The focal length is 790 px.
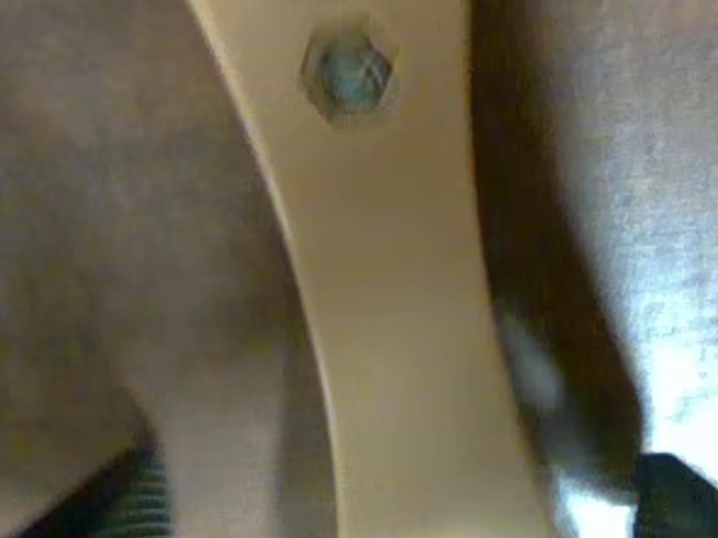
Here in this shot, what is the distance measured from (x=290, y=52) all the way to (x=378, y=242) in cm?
1.9

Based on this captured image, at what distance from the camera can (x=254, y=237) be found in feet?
0.294

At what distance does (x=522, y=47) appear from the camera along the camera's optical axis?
0.081 m

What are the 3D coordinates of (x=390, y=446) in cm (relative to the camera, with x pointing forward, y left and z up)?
(8.2, -0.3, -1.8)

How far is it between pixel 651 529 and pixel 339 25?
2.51 inches

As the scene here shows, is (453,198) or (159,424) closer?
(453,198)

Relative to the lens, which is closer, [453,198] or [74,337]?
[453,198]

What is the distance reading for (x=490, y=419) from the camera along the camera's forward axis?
3.19 inches

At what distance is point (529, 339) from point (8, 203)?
0.201 ft

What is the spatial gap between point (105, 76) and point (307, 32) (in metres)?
0.026

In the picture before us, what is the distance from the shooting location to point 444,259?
0.075 m

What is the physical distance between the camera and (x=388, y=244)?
75mm

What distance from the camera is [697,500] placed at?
0.256 ft

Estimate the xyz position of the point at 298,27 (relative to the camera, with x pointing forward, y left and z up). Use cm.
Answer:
(6.8, 0.5, 2.1)

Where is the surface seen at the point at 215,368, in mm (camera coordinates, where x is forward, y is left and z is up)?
(96, 17, -12)

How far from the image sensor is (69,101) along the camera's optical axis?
8.4cm

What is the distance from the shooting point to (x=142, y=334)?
0.094 meters

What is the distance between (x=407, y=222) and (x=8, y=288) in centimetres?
4.8

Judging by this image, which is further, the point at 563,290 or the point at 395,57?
the point at 563,290

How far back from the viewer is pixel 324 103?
0.071 meters
